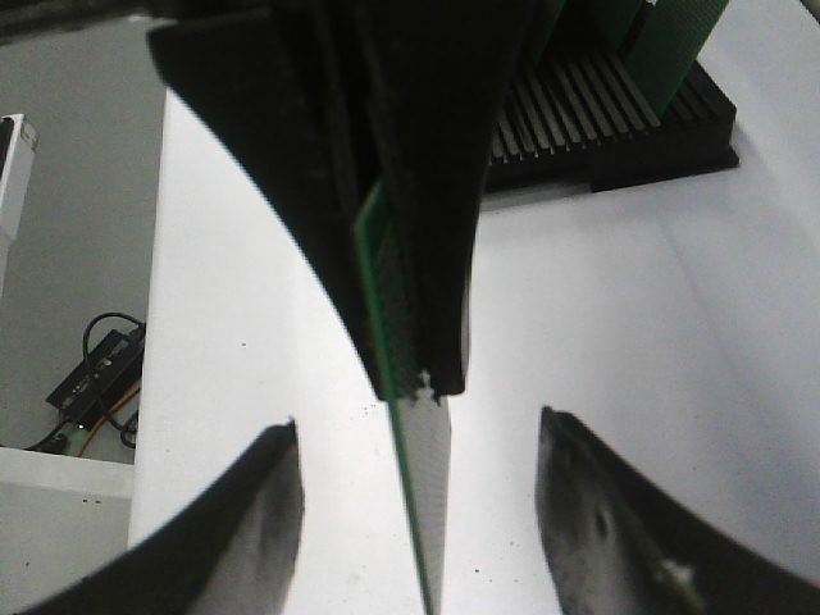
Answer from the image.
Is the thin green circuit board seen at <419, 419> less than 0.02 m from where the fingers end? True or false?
true

